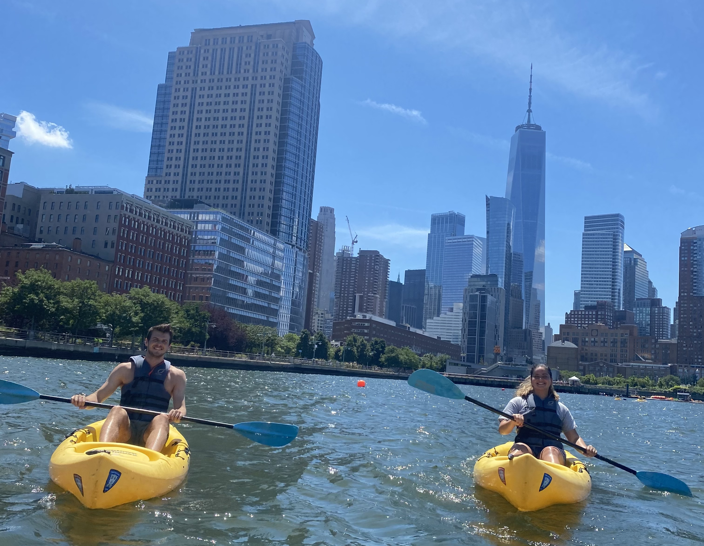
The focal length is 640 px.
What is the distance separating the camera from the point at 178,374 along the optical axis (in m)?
10.1

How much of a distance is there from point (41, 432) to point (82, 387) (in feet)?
47.5

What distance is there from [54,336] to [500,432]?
6459cm

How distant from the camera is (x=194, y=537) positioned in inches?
287

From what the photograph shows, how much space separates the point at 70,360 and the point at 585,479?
55744mm

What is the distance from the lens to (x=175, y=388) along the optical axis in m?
10.0

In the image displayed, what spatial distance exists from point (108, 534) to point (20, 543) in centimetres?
88

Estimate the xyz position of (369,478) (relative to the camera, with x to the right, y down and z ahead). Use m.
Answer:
(0.32, 3.71, 11.65)

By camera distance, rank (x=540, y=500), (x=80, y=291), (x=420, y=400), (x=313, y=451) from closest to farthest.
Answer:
(x=540, y=500) → (x=313, y=451) → (x=420, y=400) → (x=80, y=291)

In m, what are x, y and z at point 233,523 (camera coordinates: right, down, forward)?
(-1.47, 3.10, 7.98)

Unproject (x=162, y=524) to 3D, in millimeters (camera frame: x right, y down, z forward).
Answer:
(-2260, 2996, 7688)

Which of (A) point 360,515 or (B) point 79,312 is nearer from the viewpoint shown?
(A) point 360,515

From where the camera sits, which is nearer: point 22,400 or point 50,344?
point 22,400

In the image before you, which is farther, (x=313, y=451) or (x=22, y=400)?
(x=313, y=451)

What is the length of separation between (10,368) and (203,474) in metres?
30.0

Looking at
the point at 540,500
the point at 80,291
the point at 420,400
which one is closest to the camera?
the point at 540,500

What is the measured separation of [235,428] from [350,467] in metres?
2.75

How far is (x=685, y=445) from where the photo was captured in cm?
2469

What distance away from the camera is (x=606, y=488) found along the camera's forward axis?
12.6 metres

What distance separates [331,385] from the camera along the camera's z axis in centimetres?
6159

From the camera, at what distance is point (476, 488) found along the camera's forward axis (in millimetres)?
11172

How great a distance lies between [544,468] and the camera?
960cm

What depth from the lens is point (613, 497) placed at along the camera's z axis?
11773 millimetres
